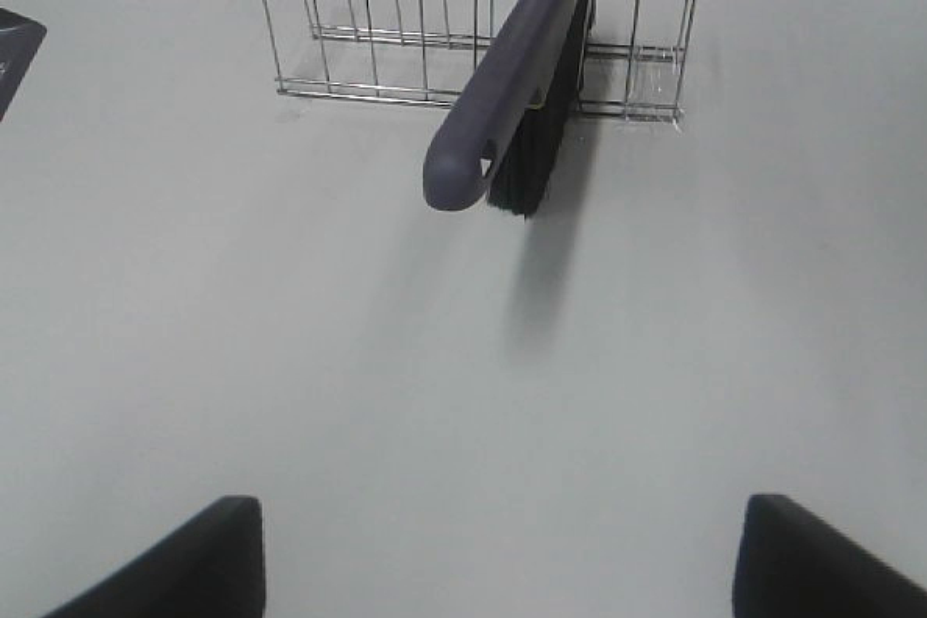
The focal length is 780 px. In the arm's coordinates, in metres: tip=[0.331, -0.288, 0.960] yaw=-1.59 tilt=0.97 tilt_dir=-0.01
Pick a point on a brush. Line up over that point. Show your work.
Brush: at (515, 94)
Spot straight below the gripper: below the image
Error right in the image ≈ 0.012 m
Error up in the image ≈ 0.265 m
Image right, in the arm's axes = (cos(yaw), sin(yaw)) = (cos(-1.59), sin(-1.59)) = (-0.019, -1.000)
Image up, in the arm's axes = (-sin(yaw), cos(yaw)) = (1.000, -0.019)
Move = error right × image right + error up × image up = 0.012 × (-0.019, -1.000) + 0.265 × (1.000, -0.019) = (0.265, -0.017) m
New position = tip + move = (0.331, -0.288) + (0.265, -0.017) = (0.596, -0.305) m
Length of the move = √(0.265² + (-0.017)²) = 0.266 m
Lined up before the move (within 0.02 m)? 0.266 ≥ 0.02, so no
